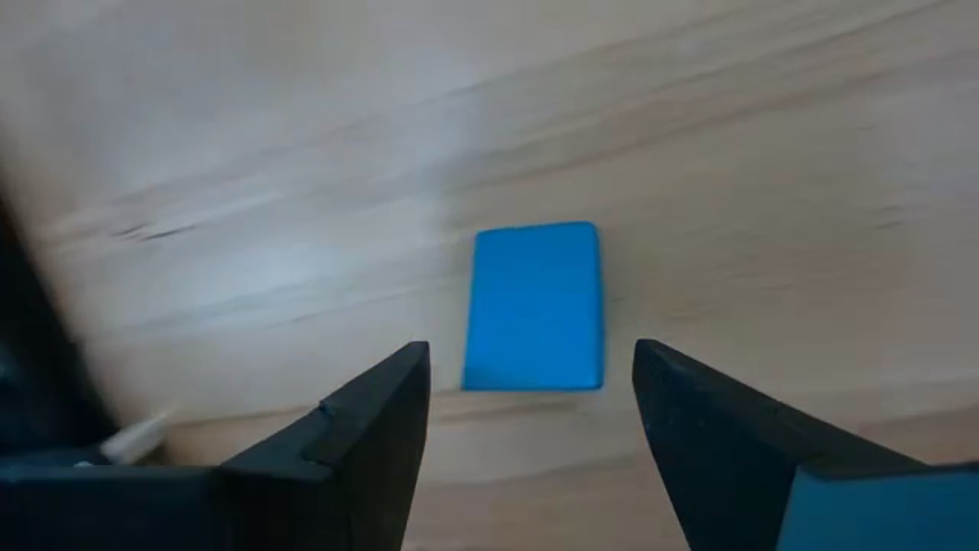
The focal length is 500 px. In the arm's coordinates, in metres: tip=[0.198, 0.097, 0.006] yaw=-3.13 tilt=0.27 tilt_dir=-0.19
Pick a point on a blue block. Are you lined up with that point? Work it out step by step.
Blue block: pixel (534, 306)
Going straight down, the gripper lands at: (538, 366)
Error right in the picture ≈ -0.002 m
Error up in the picture ≈ 0.012 m
Picture right, in the arm's axes = (cos(yaw), sin(yaw)) = (cos(-3.13), sin(-3.13)) = (-1.000, -0.012)
Picture up, in the arm's axes = (-sin(yaw), cos(yaw)) = (0.012, -1.000)
Move = error right × picture right + error up × picture up = -0.002 × (-1.000, -0.012) + 0.012 × (0.012, -1.000) = (0.002, -0.012) m
Target = tip + move = (0.198, 0.097) + (0.002, -0.012) = (0.200, 0.085) m
Distance to move = √(0.002² + (-0.012)²) = 0.012 m
Lined up (within 0.02 m)? 0.012 < 0.02, so yes
